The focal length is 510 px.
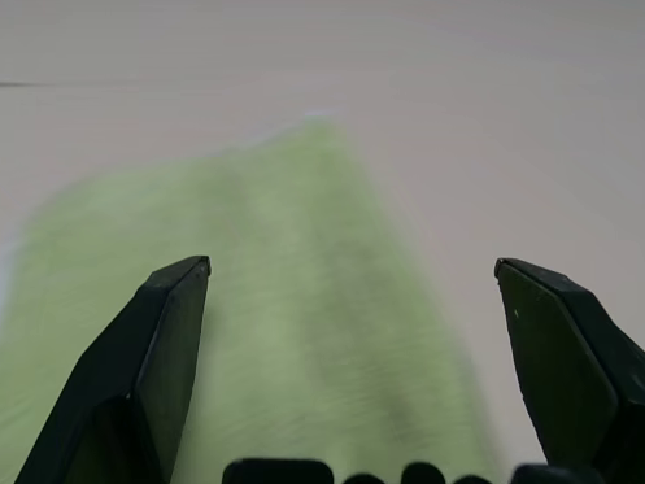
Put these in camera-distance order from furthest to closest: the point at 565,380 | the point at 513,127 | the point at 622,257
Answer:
1. the point at 513,127
2. the point at 622,257
3. the point at 565,380

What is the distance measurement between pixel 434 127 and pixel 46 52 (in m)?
0.31

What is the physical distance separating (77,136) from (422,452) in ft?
0.85

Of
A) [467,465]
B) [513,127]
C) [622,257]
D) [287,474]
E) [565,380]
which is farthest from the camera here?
[513,127]

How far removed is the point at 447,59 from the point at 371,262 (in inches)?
11.31

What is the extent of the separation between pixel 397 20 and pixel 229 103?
25.8 cm

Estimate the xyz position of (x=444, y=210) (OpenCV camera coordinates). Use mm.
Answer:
(64, -16, 271)

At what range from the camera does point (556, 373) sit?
0.10m

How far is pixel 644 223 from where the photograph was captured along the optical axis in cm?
27.4

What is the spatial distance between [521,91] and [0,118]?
0.37 metres

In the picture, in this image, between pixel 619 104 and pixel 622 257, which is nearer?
pixel 622 257

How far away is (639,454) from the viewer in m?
0.08

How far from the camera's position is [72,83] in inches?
14.10

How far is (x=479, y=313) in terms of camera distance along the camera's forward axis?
216 mm

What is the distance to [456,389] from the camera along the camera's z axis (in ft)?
0.61

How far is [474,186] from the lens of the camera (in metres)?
0.29

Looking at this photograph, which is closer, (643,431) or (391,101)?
(643,431)

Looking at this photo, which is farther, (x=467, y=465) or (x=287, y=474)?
(x=467, y=465)

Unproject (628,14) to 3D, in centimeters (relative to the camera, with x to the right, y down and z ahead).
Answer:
(35.7, -26.6, 59.6)

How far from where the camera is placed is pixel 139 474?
0.277 ft

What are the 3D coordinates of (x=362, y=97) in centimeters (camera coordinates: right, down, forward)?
(2.9, -10.6, 37.5)

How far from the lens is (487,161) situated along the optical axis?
12.36 inches

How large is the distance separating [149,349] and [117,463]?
1.8cm
